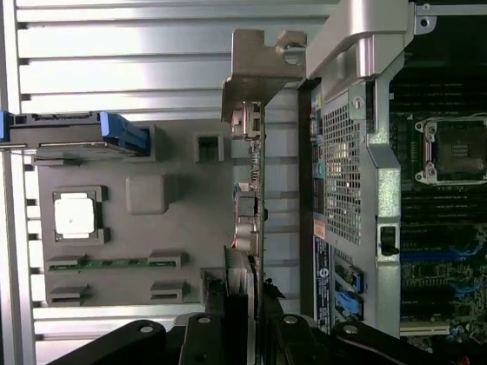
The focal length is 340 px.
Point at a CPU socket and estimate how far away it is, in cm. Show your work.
Pixel: (461, 153)
Edge pixels: (458, 116), (458, 184)
Size in the image = 184 − 116 = 68 px
Actual size ≈ 7.5 cm
Distance = focal length × actual size ÷ size in the image = 340 × 7.5 ÷ 68 = 37.5 cm
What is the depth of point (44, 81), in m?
0.387
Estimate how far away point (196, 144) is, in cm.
34.7
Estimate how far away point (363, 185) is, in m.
0.247
